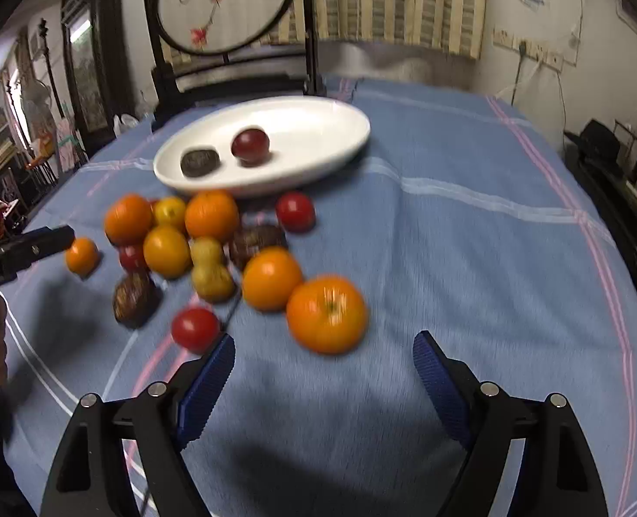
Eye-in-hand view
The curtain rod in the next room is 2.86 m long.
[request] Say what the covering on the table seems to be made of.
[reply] It seems to be made of woven fabric.
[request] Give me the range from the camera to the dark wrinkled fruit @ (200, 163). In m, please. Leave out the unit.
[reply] 0.255
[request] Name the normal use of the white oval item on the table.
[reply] Serving or holding food.
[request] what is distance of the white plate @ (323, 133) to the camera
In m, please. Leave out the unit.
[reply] 0.318
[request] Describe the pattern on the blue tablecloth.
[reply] It has thin white and pink stripes running across it.
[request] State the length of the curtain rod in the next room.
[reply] The curtain rod in the next room is 2.86 m long.
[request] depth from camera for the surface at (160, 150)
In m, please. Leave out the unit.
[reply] 0.275
